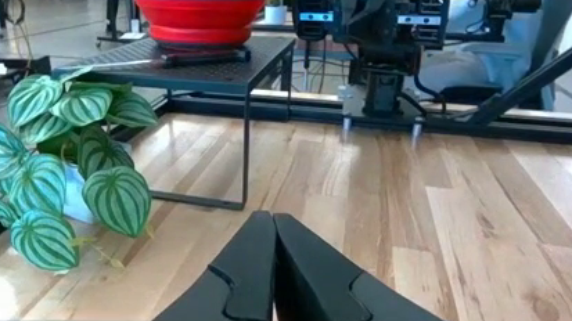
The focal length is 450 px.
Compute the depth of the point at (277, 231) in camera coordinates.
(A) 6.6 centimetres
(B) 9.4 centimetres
B
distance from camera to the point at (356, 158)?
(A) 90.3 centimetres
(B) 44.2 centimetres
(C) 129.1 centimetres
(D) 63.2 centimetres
D
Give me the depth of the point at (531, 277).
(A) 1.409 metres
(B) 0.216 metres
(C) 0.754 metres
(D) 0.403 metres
D
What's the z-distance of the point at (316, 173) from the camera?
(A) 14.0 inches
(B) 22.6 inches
B
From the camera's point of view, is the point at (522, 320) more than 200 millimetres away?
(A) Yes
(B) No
A
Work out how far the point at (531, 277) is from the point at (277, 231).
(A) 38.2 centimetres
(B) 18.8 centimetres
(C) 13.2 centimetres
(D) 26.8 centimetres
A
